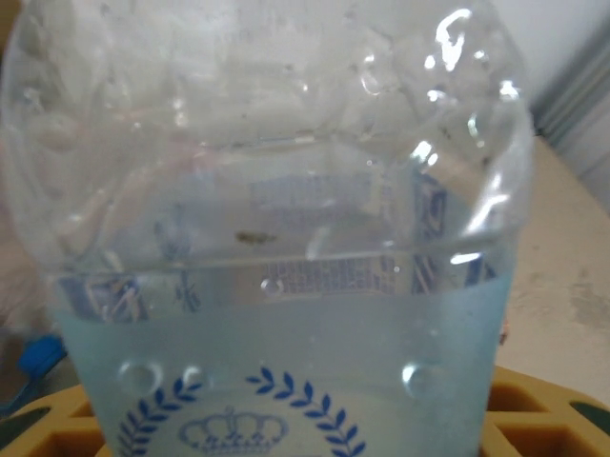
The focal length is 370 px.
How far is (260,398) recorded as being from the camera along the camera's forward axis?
0.149ft

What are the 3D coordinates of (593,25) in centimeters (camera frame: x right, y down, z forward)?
(58.1, -40.0, 73.3)

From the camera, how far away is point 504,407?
7.0cm

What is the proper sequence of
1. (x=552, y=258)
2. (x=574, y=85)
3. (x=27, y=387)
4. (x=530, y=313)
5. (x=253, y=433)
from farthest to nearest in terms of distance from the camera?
(x=574, y=85)
(x=552, y=258)
(x=530, y=313)
(x=27, y=387)
(x=253, y=433)

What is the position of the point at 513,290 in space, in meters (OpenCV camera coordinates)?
(0.341, 0.104, 0.593)

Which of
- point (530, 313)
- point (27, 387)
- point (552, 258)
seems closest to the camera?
point (27, 387)

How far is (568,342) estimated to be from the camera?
0.558m

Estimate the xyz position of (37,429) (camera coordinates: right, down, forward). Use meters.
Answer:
(-0.042, 0.032, 0.058)

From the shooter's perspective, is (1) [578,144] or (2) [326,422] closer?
(2) [326,422]

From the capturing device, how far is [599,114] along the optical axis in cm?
77.4

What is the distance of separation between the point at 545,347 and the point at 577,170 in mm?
497

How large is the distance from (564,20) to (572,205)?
1.152 feet

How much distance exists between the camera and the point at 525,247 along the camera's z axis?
2.126 feet

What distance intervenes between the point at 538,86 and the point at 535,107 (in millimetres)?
67

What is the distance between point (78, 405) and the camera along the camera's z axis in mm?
65

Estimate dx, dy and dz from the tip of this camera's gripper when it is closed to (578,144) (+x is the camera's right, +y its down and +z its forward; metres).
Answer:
(0.621, -0.218, 0.731)

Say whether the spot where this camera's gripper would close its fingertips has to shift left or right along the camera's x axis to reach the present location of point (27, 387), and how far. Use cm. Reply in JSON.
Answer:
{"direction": "left", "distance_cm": 22.2}

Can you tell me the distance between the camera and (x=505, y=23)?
65.4 centimetres

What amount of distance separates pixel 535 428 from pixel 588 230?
0.817 metres

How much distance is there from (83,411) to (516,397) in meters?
0.076

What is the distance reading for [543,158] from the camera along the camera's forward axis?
0.795 m

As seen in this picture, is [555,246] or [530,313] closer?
[530,313]

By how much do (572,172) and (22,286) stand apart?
3.373ft

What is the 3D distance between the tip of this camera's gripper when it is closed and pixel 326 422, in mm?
50

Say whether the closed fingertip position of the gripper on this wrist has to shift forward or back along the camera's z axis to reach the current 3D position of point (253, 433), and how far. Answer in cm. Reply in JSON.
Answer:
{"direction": "back", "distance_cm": 4.9}

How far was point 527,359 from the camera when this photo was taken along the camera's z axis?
0.532m
